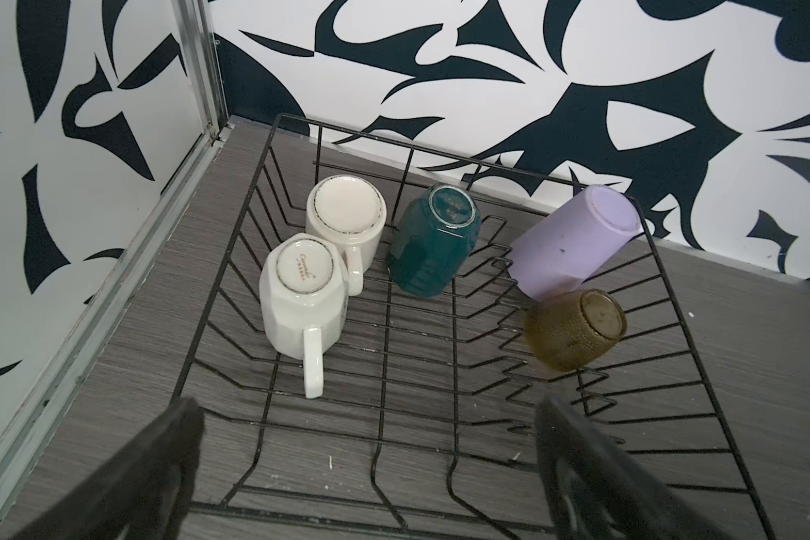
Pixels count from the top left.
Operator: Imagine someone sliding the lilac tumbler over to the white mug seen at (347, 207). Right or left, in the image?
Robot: left
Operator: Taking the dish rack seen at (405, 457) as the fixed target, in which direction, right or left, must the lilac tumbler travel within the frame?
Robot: left
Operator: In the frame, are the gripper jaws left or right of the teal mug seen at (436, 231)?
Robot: left
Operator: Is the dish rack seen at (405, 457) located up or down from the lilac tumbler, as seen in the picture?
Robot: down
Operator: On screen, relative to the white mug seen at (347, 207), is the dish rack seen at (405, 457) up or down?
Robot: down
